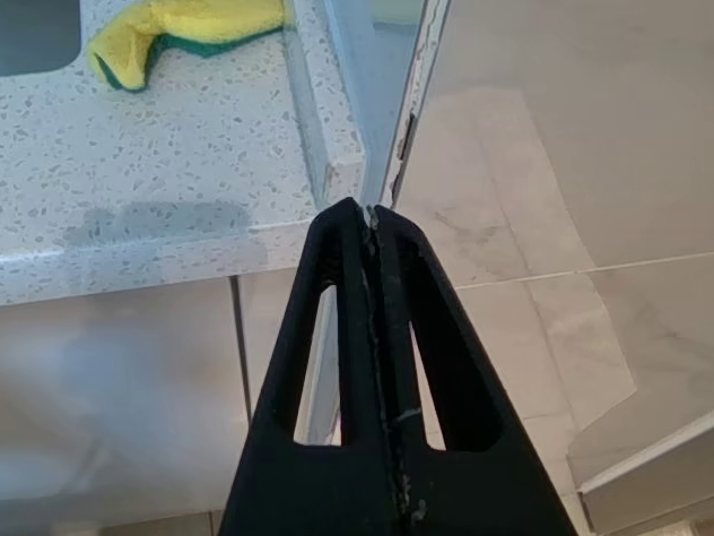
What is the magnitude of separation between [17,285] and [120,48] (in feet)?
0.383

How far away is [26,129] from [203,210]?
9.5 cm

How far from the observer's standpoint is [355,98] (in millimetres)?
295

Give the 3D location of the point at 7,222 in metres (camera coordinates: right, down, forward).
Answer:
(-0.151, -0.020, 0.303)

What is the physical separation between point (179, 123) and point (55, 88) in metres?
0.064

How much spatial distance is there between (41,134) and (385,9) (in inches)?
7.01

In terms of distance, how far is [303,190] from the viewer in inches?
12.99

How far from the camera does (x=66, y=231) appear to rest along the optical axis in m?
0.305

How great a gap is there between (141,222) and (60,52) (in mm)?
395

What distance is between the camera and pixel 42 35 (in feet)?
2.071

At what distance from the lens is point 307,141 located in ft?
1.083

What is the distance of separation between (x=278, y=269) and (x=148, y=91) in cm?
10.7

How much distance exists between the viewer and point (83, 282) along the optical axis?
1.030 ft

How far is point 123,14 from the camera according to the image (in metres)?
0.329

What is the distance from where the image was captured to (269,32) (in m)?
0.368

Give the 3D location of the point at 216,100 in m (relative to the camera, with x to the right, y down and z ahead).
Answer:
(-0.067, -0.081, 0.346)

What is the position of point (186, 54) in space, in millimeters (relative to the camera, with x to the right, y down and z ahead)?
(-84, -106, 356)

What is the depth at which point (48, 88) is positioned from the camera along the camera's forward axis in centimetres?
33.9
